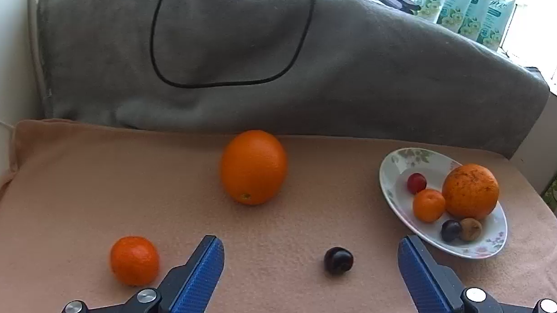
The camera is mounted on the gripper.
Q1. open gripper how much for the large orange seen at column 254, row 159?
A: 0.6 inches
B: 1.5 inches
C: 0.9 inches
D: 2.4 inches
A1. D

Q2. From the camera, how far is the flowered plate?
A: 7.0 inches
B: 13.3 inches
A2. B

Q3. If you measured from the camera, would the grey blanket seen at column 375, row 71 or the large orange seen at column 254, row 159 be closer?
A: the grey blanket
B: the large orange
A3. B

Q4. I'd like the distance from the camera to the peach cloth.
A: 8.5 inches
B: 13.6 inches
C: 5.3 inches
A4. A

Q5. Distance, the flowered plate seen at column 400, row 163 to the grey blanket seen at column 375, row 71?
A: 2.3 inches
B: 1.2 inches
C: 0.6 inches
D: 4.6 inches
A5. D

